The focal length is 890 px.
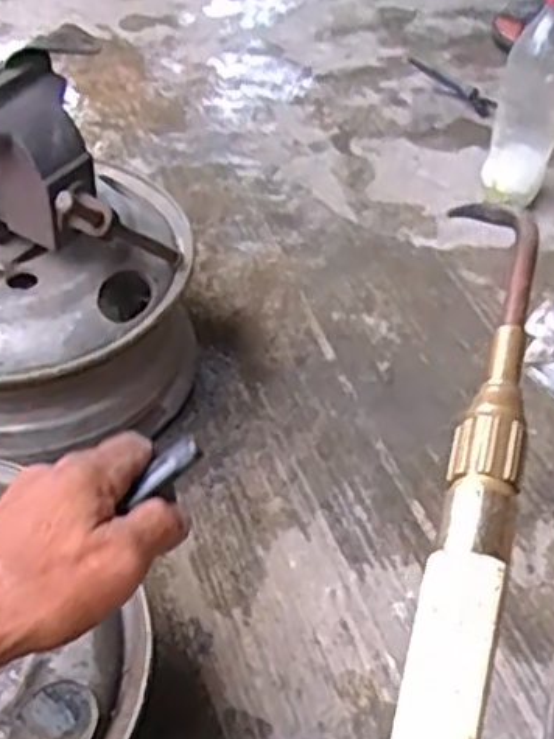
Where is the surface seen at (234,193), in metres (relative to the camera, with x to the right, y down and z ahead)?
(-0.078, -0.283, 1.584)

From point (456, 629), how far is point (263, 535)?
703 mm

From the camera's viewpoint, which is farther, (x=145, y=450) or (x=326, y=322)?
(x=326, y=322)

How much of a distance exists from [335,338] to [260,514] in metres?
0.329

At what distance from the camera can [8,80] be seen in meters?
0.925

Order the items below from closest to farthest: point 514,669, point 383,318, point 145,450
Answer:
point 145,450 → point 514,669 → point 383,318

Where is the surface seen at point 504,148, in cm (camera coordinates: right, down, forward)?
(34.7, -32.7, 152.3)

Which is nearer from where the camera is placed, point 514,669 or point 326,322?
point 514,669

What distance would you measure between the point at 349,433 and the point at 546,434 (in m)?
0.252

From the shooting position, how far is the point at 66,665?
62.0 cm

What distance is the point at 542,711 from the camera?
2.758 ft

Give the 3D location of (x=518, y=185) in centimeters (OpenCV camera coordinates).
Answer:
(37.7, -27.5, 154.4)

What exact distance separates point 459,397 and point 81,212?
1.730ft

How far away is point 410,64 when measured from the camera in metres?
1.973

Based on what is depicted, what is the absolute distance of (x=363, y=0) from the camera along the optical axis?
2269mm

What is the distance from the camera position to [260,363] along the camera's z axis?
1.254 metres

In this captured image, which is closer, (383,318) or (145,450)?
(145,450)

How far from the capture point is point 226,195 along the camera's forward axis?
158.2 centimetres

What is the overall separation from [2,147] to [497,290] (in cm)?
77.3

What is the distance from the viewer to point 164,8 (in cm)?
222.8

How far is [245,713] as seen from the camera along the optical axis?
800 millimetres

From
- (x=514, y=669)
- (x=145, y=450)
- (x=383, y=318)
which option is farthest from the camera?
(x=383, y=318)

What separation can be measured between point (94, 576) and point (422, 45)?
1.912 m
